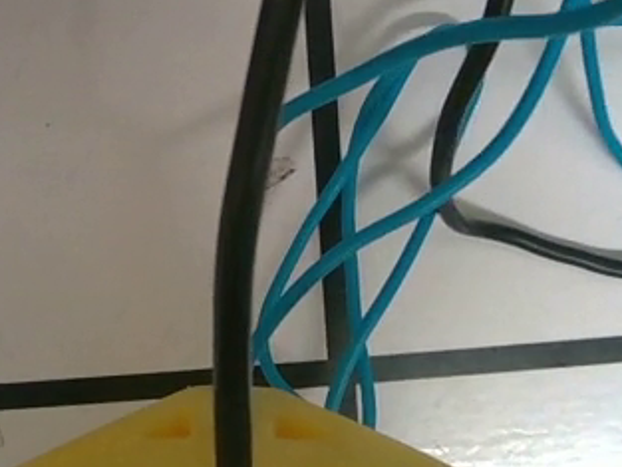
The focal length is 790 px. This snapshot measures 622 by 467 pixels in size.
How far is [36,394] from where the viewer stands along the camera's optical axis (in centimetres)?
11.5

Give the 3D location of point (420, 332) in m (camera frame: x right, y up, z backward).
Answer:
(0.016, -0.014, -0.120)

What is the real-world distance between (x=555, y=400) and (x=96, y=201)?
2.91 inches

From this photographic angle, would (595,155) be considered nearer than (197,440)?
No

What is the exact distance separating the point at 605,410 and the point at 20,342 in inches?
3.43

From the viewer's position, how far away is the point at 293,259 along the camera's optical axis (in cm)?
11.5

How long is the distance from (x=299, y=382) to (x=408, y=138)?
0.039 meters

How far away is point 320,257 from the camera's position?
116 millimetres

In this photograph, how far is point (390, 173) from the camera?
116 mm

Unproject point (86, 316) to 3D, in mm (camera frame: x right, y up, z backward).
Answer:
(-33, -12, -114)

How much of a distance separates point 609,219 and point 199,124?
62 millimetres

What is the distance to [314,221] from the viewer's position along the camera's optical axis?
0.115 m

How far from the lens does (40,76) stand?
0.353ft

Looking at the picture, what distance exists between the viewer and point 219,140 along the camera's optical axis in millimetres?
112

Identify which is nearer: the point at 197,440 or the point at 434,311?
the point at 197,440

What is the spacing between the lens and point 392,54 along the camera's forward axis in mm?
111

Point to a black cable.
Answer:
(257, 177)
